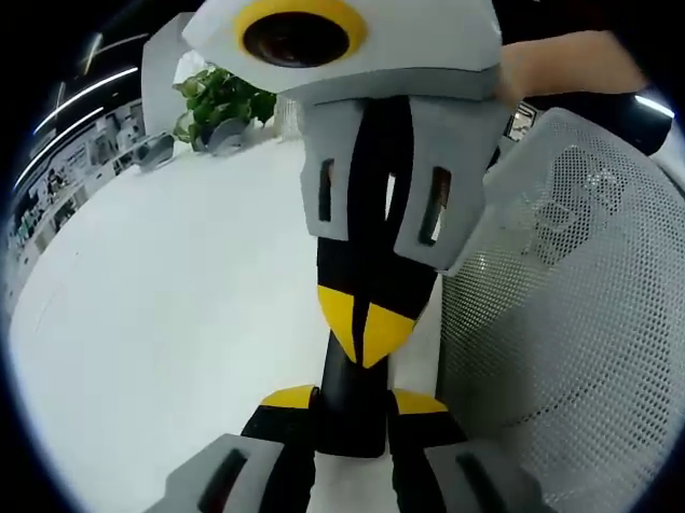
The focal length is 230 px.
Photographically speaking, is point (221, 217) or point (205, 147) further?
point (205, 147)

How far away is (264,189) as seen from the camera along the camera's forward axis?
0.30 metres

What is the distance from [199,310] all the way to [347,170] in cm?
15.2

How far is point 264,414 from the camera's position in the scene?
0.07m

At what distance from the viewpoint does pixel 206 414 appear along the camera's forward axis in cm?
9.4

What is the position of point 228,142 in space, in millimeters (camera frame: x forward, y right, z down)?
(444, -273, -274)

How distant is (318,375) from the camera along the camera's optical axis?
12.3 centimetres

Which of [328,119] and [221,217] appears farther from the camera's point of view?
[221,217]

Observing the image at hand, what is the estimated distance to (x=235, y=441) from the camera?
50 millimetres

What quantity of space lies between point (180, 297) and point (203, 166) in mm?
375

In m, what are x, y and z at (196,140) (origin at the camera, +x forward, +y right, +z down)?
(0.455, -0.387, -0.313)

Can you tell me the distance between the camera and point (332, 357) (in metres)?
0.12

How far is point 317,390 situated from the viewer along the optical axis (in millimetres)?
97

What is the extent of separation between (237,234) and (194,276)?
6.6cm

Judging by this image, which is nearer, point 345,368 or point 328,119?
point 328,119

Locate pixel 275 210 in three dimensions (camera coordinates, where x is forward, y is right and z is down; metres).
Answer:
(0.257, -0.079, -0.054)

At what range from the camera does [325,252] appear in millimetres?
103

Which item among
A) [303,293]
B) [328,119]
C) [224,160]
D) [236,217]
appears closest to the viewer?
[328,119]

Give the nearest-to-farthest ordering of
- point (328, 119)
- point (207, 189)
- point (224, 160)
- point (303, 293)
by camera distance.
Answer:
point (328, 119)
point (303, 293)
point (207, 189)
point (224, 160)

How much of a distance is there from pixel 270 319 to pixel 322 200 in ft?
0.32

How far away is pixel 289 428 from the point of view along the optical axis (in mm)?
64

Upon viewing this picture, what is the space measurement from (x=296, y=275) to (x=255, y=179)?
0.23 metres

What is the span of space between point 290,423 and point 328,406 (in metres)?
0.03
